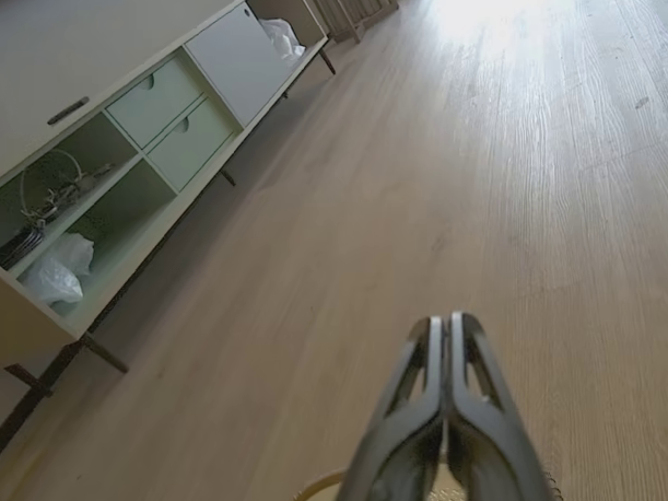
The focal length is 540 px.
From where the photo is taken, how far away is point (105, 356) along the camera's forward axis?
1397 mm

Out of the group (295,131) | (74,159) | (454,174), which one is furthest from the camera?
(295,131)

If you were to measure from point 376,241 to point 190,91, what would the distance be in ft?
3.086

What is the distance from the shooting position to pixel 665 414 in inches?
20.00

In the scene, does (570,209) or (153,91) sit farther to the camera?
(153,91)

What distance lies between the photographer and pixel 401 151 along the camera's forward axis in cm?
142.7

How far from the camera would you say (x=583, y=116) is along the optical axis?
102.3 centimetres

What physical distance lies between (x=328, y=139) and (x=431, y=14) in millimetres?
998

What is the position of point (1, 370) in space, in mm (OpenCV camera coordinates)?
(-806, 294, 1498)

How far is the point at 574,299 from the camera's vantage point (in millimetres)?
694

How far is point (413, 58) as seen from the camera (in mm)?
2025

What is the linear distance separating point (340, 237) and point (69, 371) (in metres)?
0.875

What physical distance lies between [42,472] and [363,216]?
0.871m

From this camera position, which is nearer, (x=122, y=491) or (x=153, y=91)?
(x=122, y=491)

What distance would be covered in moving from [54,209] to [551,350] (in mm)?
1283

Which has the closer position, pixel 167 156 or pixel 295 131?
pixel 167 156

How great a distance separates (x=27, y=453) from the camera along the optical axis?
54.23 inches

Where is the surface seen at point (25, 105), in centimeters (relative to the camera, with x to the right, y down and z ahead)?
(-86.6, -41.5, 171.1)

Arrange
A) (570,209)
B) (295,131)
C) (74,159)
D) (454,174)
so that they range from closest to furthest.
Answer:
(570,209) < (454,174) < (74,159) < (295,131)

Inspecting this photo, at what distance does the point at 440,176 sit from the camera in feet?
3.908

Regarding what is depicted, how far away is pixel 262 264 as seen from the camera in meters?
1.403

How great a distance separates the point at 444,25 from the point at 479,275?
63.34 inches

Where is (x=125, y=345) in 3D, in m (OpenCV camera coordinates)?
(-0.531, 0.245, 1.534)
